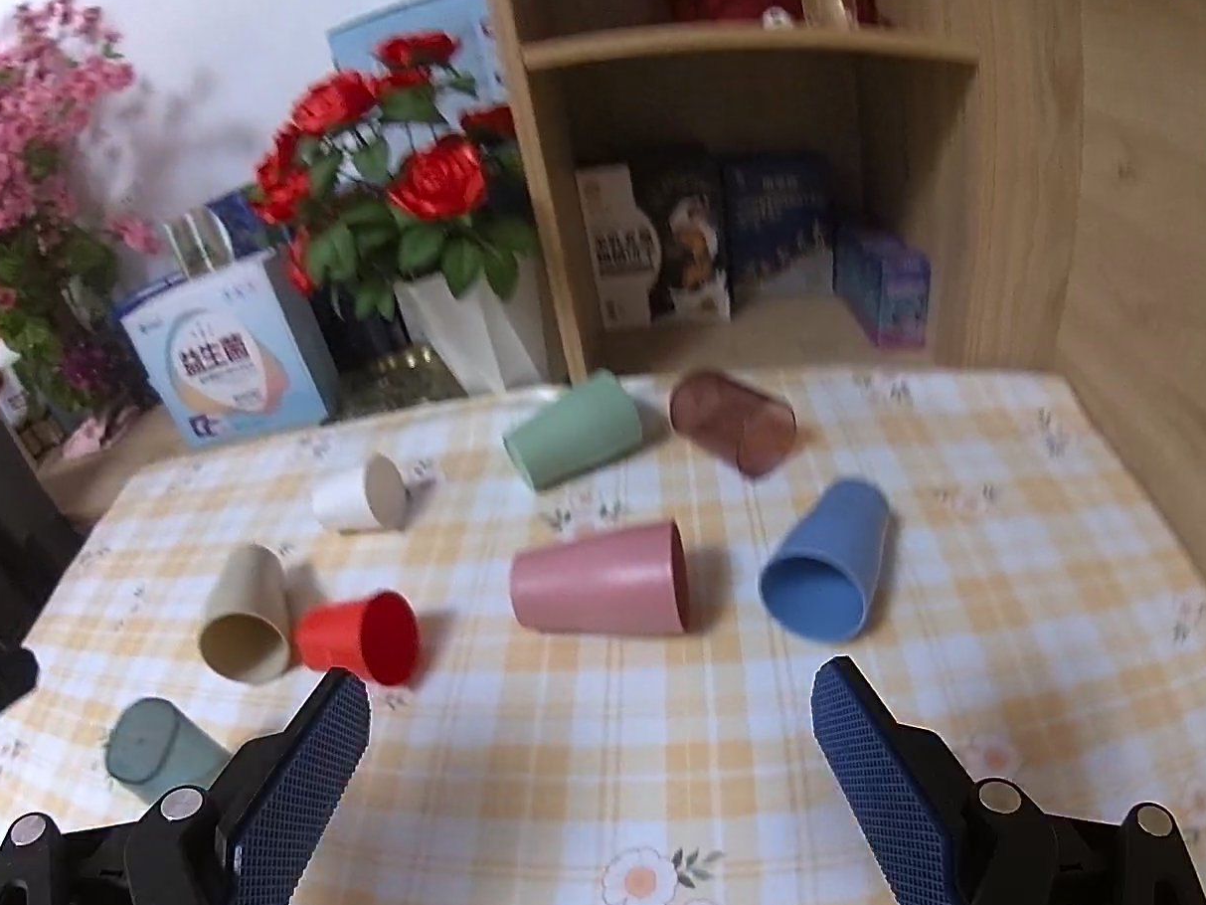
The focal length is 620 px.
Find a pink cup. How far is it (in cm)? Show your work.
Position in the image: (601, 578)
Opposite edges: (593, 534), (603, 634)
Size in pixels = √((603 - 593)² + (634 - 534)²) = 100 px
Actual size ≈ 6.2 cm
Depth = focal length × actual size / size in pixels = 620 × 6.2 / 100 = 38.4 cm
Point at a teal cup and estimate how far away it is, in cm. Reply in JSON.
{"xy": [158, 755], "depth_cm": 26.7}
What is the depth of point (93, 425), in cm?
95.8
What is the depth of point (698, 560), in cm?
43.6
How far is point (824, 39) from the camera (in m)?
0.361
